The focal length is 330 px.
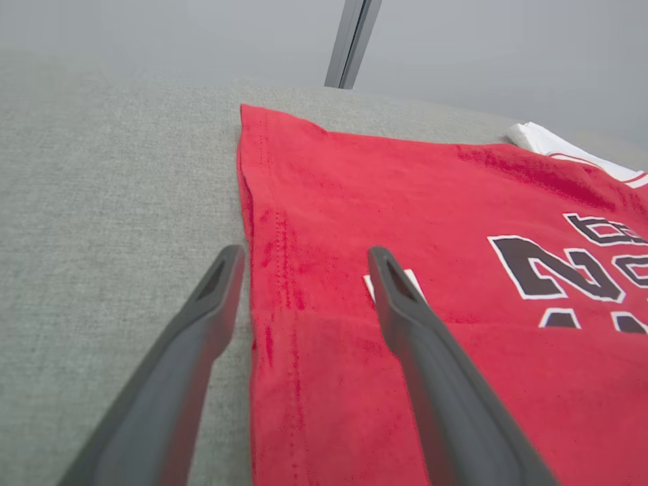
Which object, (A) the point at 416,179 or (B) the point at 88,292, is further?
(A) the point at 416,179

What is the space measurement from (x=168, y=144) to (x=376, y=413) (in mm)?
191

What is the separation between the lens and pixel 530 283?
18.8cm

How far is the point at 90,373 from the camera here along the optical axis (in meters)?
0.113

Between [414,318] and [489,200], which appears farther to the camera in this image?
[489,200]

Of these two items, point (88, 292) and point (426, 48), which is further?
point (426, 48)

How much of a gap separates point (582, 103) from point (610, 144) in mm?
490

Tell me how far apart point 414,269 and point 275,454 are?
0.361 ft

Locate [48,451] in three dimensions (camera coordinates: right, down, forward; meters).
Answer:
(-0.085, 0.064, 0.097)

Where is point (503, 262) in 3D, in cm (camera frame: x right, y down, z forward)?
(10.5, 1.2, 19.6)

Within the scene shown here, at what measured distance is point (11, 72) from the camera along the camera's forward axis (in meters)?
0.235

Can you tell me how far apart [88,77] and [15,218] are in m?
0.165

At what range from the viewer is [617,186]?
0.267 meters

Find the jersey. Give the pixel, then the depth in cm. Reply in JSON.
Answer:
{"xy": [425, 203], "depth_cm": 21.9}

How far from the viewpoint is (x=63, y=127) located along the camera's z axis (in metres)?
0.197

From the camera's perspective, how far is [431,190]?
230 mm

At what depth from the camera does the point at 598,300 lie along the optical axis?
0.623 ft

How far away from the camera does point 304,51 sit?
579 millimetres
